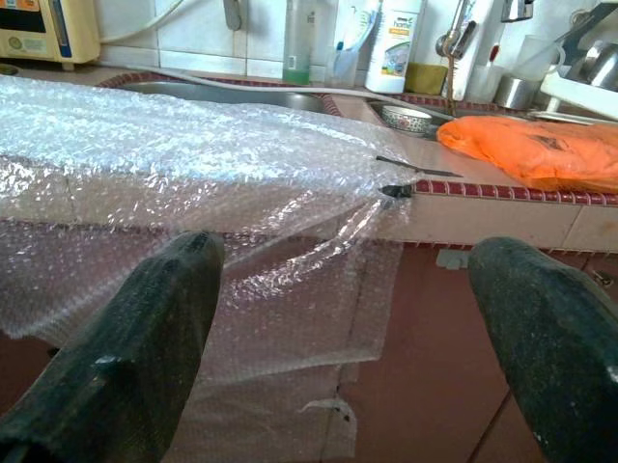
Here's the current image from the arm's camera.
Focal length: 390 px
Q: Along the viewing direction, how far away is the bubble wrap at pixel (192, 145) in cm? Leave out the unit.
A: 39
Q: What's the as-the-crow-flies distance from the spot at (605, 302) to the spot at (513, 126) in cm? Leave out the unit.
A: 52
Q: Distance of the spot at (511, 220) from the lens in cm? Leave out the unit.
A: 44
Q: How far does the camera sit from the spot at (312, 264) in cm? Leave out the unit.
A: 44
